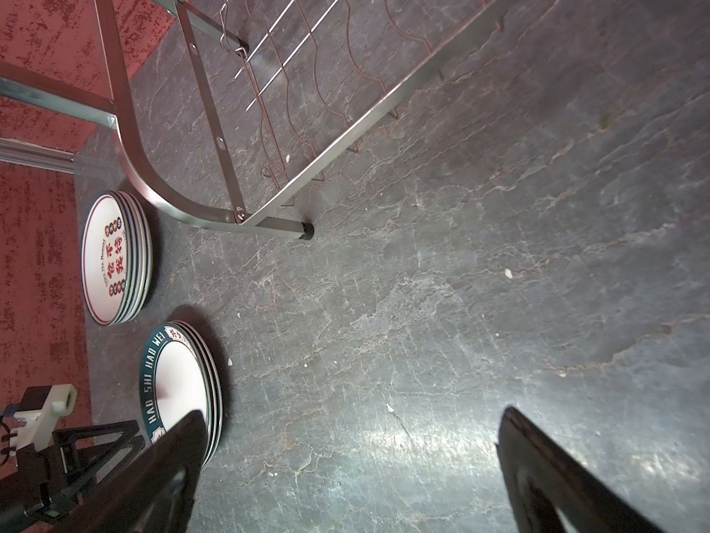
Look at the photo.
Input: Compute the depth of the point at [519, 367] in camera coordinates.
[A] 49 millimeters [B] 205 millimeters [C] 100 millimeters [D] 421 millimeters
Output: B
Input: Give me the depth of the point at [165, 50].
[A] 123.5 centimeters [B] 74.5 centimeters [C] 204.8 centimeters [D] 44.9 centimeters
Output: D
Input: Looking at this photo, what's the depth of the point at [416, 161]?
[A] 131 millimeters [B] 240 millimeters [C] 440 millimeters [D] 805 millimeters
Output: B
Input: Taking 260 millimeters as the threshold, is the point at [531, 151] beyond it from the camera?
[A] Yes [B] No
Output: B
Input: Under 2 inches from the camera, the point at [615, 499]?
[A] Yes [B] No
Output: B
